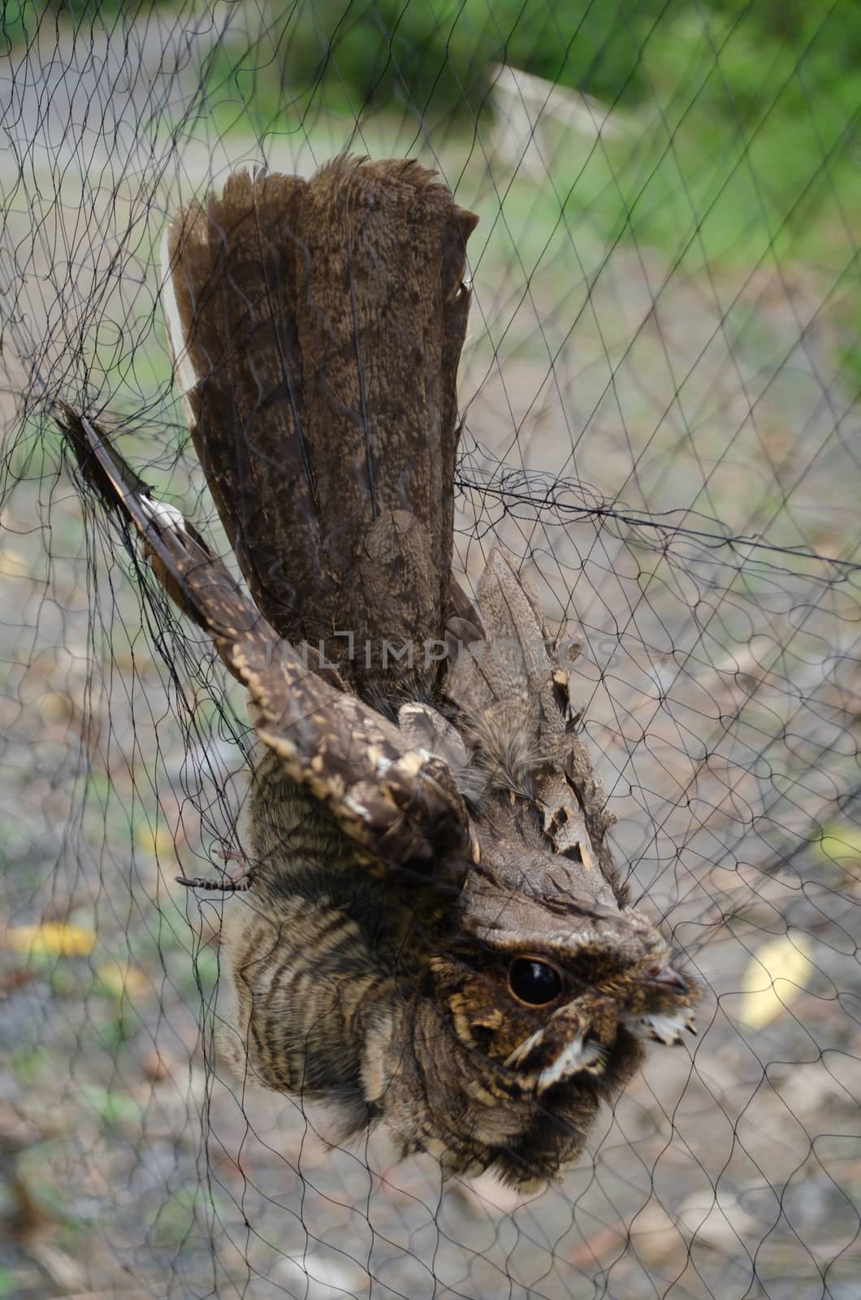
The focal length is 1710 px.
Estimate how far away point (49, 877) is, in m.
0.73
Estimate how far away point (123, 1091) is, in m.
0.67
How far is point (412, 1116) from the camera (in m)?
0.50
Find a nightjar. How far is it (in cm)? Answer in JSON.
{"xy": [385, 695], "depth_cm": 51.1}
